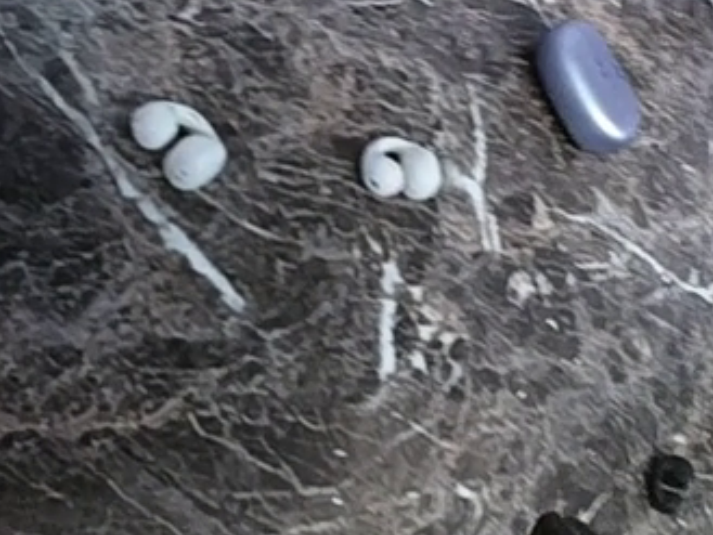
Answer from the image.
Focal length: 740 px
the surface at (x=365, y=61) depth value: 26 cm.
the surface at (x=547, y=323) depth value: 29 cm.
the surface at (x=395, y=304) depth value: 24 cm.
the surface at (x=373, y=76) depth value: 26 cm.
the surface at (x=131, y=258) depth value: 19 cm.
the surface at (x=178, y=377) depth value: 19 cm.
